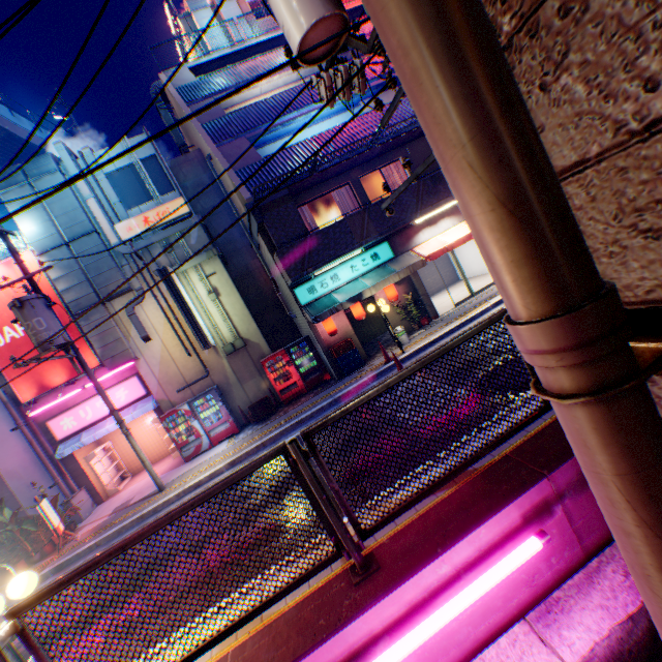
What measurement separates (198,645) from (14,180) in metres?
16.3

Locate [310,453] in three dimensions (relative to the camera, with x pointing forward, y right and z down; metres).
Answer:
(2.73, -0.17, 1.01)

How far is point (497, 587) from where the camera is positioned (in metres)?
2.73

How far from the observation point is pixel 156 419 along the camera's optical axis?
14.6 metres

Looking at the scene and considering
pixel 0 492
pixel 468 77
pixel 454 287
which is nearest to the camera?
pixel 468 77

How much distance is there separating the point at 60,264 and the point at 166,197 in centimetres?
468

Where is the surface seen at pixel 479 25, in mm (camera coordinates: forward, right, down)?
(670, 301, -619)

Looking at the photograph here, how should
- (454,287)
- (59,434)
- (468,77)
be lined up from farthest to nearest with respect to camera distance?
(454,287) → (59,434) → (468,77)

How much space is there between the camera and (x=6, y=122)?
956 inches

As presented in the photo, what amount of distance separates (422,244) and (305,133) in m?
7.36

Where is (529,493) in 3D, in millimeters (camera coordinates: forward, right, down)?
(2795, 1673, 1376)

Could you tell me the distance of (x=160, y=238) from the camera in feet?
43.5

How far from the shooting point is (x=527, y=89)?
0.89 m

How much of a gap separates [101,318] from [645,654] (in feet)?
50.7

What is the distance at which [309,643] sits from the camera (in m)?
2.46

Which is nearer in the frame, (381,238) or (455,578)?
(455,578)

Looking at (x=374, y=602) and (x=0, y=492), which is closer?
(x=374, y=602)

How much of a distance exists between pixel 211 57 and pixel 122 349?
614 inches

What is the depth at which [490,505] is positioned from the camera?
280 centimetres

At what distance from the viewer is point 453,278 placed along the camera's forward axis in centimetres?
2120

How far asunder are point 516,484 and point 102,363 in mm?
14648

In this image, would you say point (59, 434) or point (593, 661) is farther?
point (59, 434)

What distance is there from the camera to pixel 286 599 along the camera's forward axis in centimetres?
431
